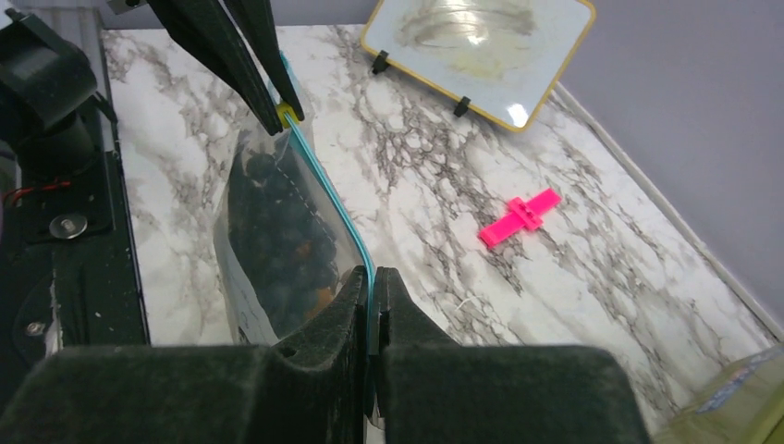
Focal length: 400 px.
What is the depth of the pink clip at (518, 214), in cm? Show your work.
True size ≈ 4.4 cm
Endpoints: (512, 199), (524, 229)
Size in pixels = √((524 − 512)² + (229 − 199)²) = 32 px
Distance = focal length × true size ÷ size in pixels = 400 × 4.4 ÷ 32 = 55.0 cm
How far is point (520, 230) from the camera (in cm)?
52.8
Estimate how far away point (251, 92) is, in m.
0.177
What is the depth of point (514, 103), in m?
0.596
